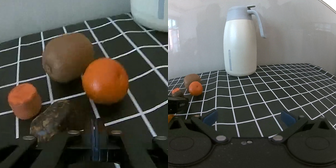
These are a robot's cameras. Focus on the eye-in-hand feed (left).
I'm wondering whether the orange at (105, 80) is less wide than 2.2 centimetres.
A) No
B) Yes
A
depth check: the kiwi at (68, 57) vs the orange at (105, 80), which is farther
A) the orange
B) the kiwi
B
